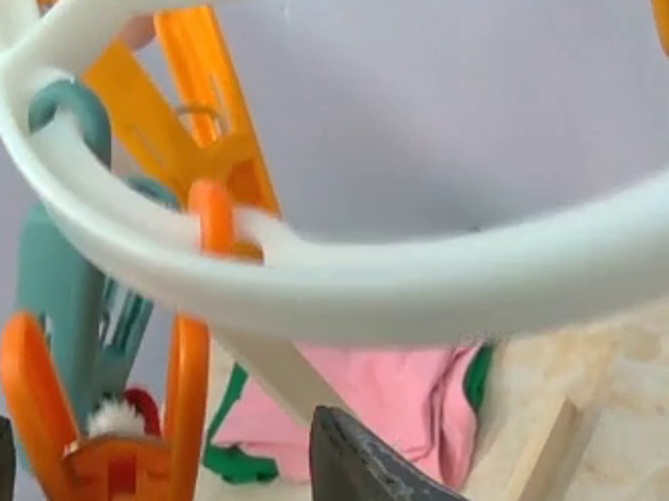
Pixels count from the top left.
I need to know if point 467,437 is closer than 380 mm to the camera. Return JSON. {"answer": false}
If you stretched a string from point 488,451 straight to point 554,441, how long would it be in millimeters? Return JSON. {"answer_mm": 57}
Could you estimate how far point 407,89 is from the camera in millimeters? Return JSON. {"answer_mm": 724}
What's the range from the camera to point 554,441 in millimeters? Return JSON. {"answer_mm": 590}
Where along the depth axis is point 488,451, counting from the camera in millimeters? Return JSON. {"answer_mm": 632}
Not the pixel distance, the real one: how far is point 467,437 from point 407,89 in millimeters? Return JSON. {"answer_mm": 277}
